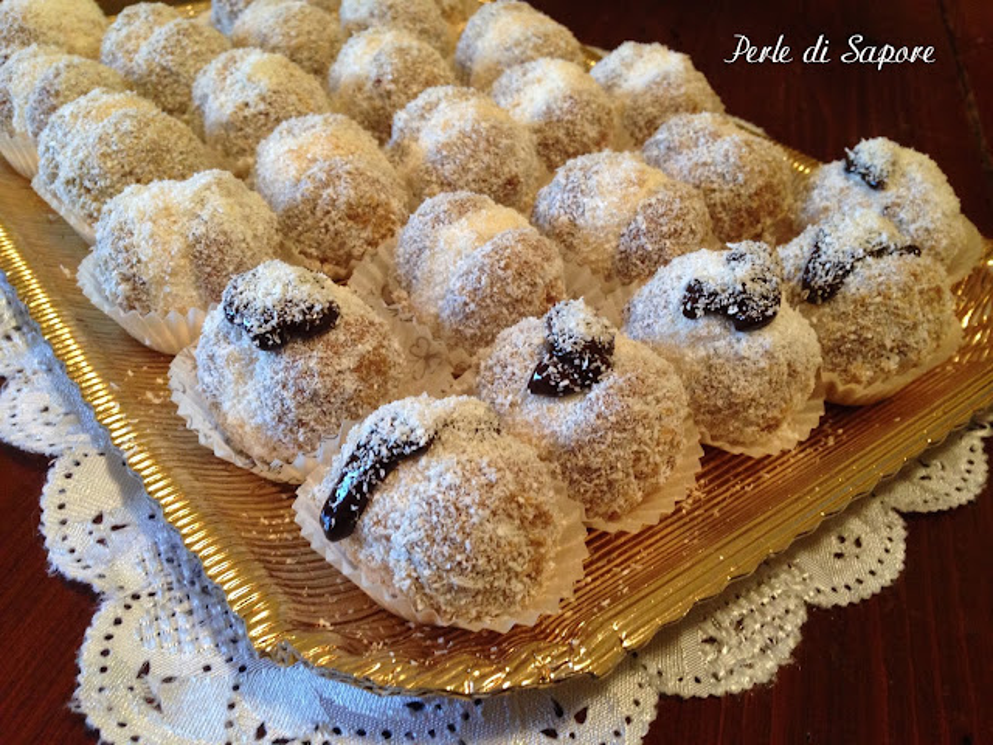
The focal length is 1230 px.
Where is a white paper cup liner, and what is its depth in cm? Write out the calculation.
Location: (405, 609)
Opposite edges: (312, 547), (576, 581)
Size in pixels = sqrt((576 - 312)^2 + (581 - 547)^2) = 266 px
Real size ≈ 5.1 cm
Distance from the camera = focal length * real size / size in pixels = 1230 * 5.1 / 266 = 23.6 cm
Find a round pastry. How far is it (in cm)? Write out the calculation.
Location: (447, 517)
Opposite edges: (332, 467), (581, 573)
Size in pixels = sqrt((581 - 332)^2 + (573 - 467)^2) = 271 px
Real size ≈ 4.9 cm
Distance from the camera = focal length * real size / size in pixels = 1230 * 4.9 / 271 = 22.2 cm
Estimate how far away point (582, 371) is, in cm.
24.1
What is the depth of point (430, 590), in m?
0.22
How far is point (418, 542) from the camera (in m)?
0.22
